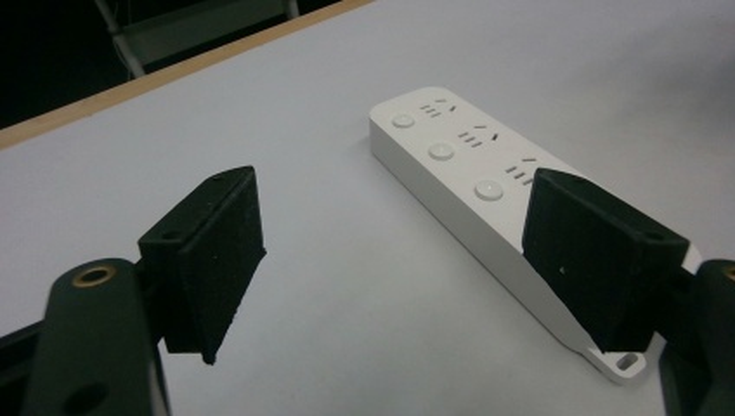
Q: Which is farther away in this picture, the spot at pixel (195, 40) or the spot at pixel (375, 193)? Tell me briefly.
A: The spot at pixel (195, 40) lies farther out.
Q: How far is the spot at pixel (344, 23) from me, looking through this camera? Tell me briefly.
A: 0.504 m.
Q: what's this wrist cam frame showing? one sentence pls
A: A white power strip lies on a pale tabletop, seen between the two dark jaws of a gripper.
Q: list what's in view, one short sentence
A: Two dark gripper jaws, a white multi-socket strip and a light table with a wood-coloured edge.
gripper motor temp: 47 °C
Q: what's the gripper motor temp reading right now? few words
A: 47 °C
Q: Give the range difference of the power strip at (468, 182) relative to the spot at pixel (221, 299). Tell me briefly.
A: The power strip at (468, 182) is farther by 0.132 m.
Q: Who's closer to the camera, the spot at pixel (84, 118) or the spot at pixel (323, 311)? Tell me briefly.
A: The spot at pixel (323, 311) is closest.
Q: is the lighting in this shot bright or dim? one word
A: Dim
